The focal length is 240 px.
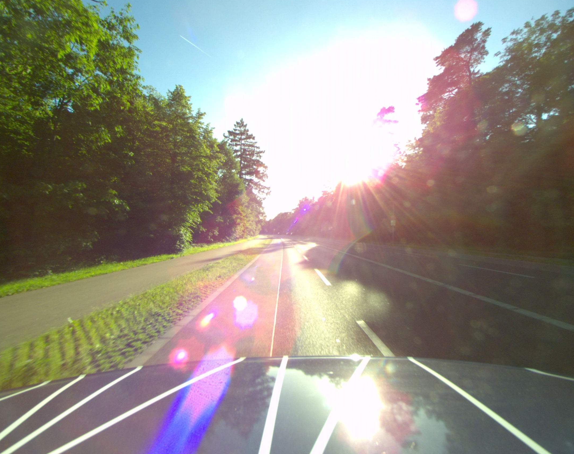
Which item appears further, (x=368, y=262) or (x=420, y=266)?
(x=368, y=262)

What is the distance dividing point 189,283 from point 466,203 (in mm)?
27162

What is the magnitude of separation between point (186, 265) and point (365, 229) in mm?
42920

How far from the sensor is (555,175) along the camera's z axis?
13736mm

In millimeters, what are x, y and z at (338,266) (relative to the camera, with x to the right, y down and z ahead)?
(2328, 1795, 10924)

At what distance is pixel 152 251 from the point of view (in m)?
17.1

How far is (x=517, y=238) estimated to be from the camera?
53.1 ft

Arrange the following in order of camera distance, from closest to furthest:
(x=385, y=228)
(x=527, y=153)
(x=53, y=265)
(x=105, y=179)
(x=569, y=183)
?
(x=53, y=265), (x=105, y=179), (x=569, y=183), (x=527, y=153), (x=385, y=228)

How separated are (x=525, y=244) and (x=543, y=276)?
11.7 metres

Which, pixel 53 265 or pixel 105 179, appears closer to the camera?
pixel 53 265

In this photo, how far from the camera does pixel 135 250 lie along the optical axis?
16072 mm

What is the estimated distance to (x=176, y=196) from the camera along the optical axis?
16.6m

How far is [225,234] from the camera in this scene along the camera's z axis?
35435 millimetres

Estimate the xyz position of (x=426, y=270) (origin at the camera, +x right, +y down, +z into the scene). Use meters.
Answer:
(5.40, 1.69, 9.41)

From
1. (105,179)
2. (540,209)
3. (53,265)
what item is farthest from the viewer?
(540,209)

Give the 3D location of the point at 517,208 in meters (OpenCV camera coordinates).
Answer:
(15.41, -1.21, 16.43)

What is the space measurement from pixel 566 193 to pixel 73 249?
25117 mm

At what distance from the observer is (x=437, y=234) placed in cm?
2804

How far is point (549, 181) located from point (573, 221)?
2630mm

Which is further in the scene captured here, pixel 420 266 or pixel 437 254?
pixel 437 254

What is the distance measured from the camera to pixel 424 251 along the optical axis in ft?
54.9

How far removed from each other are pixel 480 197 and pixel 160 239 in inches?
996

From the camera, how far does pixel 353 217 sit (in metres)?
53.8
